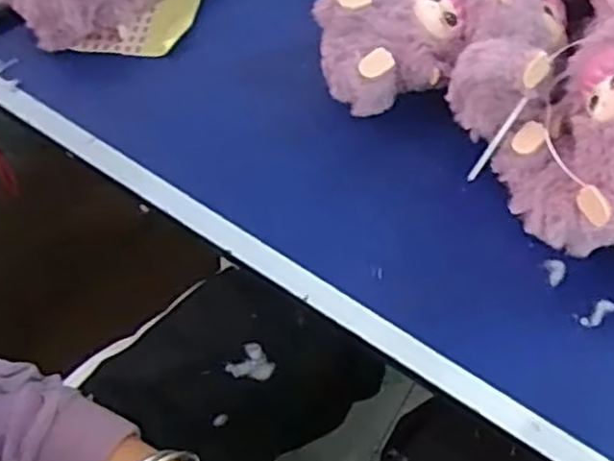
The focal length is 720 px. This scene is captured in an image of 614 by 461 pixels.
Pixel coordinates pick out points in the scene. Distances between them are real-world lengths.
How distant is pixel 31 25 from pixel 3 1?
2.8 cm

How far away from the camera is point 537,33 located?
0.482 m

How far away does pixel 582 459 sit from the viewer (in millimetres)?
419

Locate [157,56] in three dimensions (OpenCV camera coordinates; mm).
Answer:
(-124, -146, 607)

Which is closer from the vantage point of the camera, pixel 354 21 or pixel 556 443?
pixel 556 443

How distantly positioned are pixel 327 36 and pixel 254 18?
0.308 ft

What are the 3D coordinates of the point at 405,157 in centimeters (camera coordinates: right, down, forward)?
(7.7, -5.8, 55.3)

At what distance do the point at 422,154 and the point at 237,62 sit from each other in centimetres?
17.6

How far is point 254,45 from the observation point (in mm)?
598

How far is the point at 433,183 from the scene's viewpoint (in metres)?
0.539

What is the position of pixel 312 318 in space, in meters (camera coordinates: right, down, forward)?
(0.006, 0.067, 0.561)

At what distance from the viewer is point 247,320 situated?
1.854ft

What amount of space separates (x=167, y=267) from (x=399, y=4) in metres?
0.521

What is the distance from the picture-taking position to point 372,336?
473 mm

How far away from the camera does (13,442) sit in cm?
43.4

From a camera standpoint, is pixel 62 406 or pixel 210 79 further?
pixel 210 79

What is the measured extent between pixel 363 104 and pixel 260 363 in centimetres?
21.4

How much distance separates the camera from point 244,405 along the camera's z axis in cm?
59.0

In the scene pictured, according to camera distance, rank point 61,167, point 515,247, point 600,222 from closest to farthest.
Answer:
point 600,222, point 515,247, point 61,167

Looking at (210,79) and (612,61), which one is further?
(210,79)

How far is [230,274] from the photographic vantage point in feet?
1.945

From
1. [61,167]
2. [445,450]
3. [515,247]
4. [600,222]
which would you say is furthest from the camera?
[61,167]

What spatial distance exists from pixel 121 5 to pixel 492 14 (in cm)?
31.4
